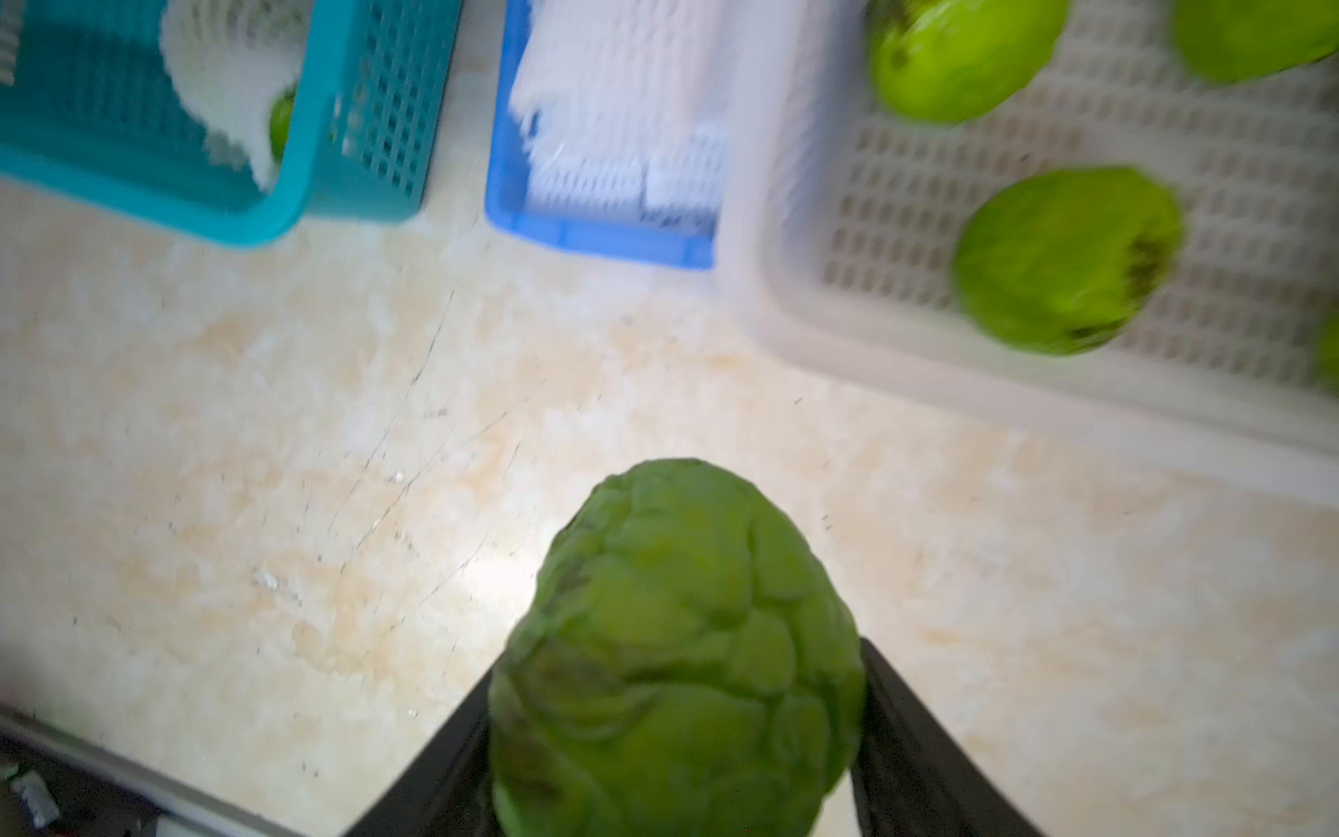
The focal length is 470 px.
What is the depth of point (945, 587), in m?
0.250
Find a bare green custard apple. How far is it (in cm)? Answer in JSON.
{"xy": [678, 651], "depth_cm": 6.4}
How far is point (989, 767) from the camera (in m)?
0.252
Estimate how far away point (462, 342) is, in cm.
28.3
